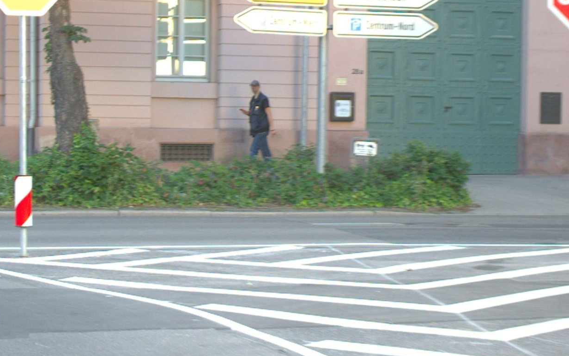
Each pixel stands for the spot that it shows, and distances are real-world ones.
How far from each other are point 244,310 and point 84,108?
12829 millimetres

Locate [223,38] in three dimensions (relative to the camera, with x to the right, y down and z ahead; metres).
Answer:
(-1.16, -2.65, 30.30)

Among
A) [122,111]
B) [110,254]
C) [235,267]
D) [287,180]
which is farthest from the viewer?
[122,111]

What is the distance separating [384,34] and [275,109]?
434 cm

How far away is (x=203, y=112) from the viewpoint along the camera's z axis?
30.1 m

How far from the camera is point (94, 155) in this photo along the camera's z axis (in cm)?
2384

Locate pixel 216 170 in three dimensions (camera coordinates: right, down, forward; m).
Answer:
(-1.09, -0.12, 25.50)

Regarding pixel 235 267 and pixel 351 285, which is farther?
pixel 235 267

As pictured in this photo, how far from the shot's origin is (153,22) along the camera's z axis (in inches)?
1160

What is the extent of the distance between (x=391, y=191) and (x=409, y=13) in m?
7.70

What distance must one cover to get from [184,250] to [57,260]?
68.2 inches

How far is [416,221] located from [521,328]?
33.2ft

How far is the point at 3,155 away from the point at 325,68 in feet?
24.9

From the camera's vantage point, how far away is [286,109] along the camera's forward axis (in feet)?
95.9

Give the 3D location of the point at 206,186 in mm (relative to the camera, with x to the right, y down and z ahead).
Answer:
(-1209, 123, 24631)

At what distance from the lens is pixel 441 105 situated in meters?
32.0

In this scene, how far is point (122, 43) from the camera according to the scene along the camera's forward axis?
29313 millimetres

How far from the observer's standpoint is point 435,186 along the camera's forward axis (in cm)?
2507

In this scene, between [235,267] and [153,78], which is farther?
[153,78]

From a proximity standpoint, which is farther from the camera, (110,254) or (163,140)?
(163,140)

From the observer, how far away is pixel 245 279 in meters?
13.7

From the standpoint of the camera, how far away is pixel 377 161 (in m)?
31.2

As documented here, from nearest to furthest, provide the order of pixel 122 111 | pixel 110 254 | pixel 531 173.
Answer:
1. pixel 110 254
2. pixel 122 111
3. pixel 531 173
